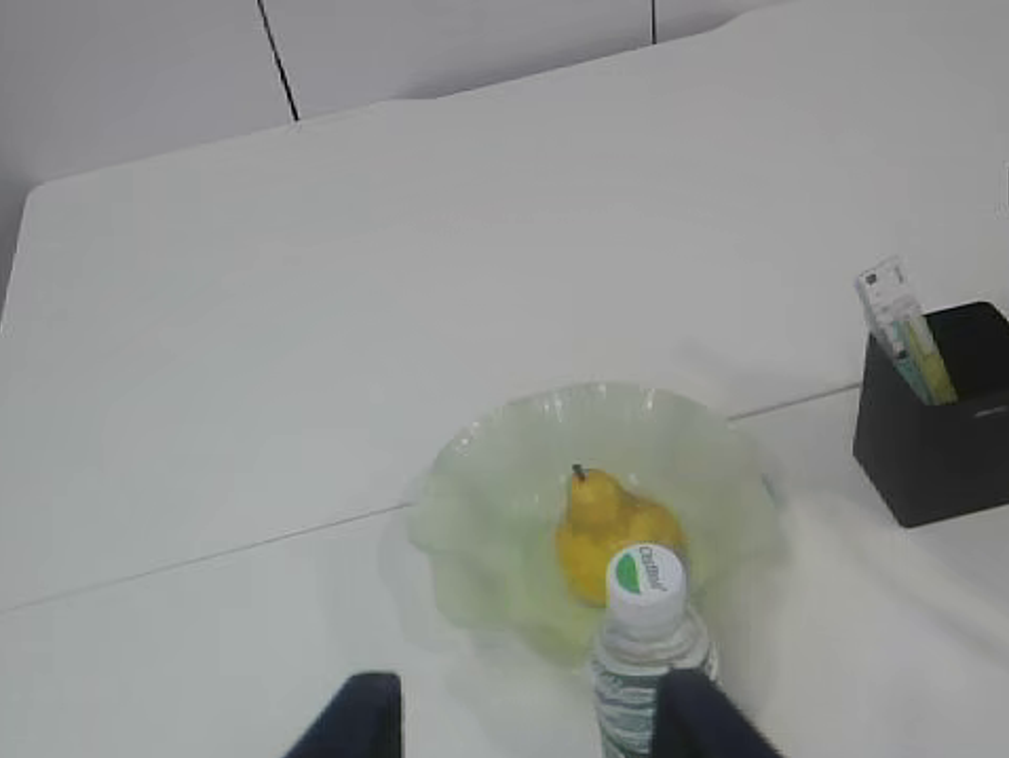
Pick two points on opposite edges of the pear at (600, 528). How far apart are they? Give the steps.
Physical span ~ 6.2 cm
Edges: (558, 551), (653, 500)
Span in pixels = sqrt((653 - 558)**2 + (551 - 500)**2) = 108 px
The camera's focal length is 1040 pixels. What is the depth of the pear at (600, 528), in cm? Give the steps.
Distance from the camera = focal length * physical span / span in pixels = 1040 * 6.2 / 108 = 59.7 cm
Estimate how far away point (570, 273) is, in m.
0.867
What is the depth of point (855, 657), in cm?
57.6
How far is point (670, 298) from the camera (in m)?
0.823
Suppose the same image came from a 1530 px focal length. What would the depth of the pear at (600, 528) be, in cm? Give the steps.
Distance from the camera = focal length * physical span / span in pixels = 1530 * 6.2 / 108 = 87.8 cm
